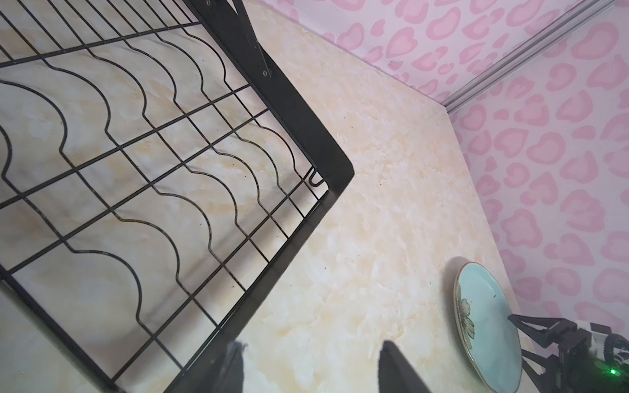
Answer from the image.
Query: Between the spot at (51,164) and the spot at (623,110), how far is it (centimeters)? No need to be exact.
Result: 92 cm.
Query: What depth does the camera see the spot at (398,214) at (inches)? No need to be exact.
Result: 19 in.
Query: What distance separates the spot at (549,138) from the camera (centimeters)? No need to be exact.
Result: 66 cm.
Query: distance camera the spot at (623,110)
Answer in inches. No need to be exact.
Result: 23 in.
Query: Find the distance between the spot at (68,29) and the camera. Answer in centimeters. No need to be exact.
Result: 24 cm.
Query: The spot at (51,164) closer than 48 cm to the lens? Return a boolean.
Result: True
